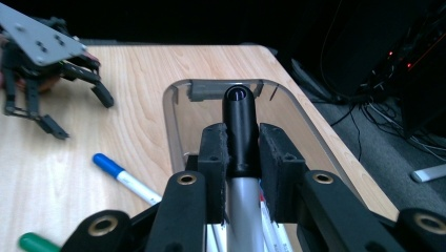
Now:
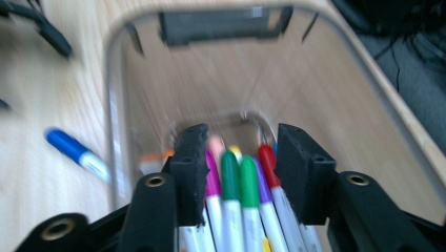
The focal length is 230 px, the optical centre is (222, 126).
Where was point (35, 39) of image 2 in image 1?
[85, 94]
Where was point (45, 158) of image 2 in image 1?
[90, 175]
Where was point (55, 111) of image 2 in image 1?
[97, 143]
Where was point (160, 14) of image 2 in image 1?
[190, 81]
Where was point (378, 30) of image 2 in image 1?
[337, 100]
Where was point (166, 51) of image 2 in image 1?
[190, 105]
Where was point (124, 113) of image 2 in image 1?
[176, 130]
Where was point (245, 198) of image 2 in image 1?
hidden
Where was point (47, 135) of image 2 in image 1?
[93, 158]
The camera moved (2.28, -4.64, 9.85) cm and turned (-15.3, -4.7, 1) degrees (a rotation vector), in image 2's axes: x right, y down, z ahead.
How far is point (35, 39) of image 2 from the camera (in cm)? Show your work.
In image 1: (85, 94)
Lens distortion: small
Without the rotation = (85, 94) rotated by (15.3, 4.7, -1) degrees = (100, 33)
Parallax in x = 100 − 35 = 65 px
Pixels from centre = 100 − 222 = -122 px
Depth = (focal length × move right − pixels from centre × move ahead) / parallax = (230 × 2.28 − (-122) × 9.85) / 65 = (524.4 − (-1201.7)) / 65 = 1726.1 / 65 = 26.6 cm
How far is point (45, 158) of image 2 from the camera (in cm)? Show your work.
In image 1: (90, 175)
Lens distortion: small
Without the rotation = (90, 175) rotated by (15.3, 4.7, -1) degrees = (117, 114)
Parallax in x = 117 − 45 = 72 px
Pixels from centre = 117 − 222 = -105 px
Depth = (focal length × move right − pixels from centre × move ahead) / parallax = (230 × 2.28 − (-105) × 9.85) / 72 = (524.4 − (-1034.25)) / 72 = 1558.65 / 72 = 21.6 cm
